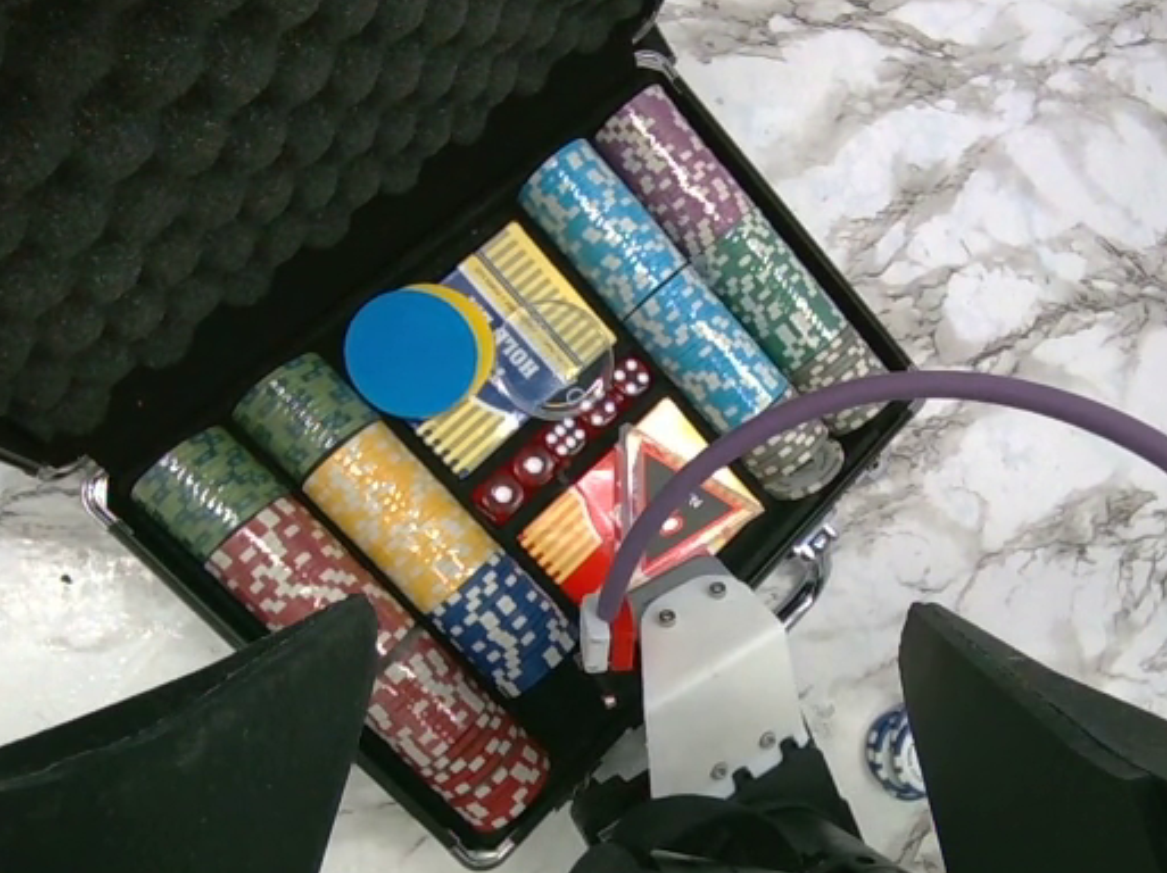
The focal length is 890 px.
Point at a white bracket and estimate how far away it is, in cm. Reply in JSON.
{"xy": [722, 701], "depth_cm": 27.2}
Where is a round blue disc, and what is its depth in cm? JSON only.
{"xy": [412, 355], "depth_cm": 34.4}
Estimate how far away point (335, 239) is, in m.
0.33
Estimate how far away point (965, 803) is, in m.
0.12
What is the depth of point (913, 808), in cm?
44.8
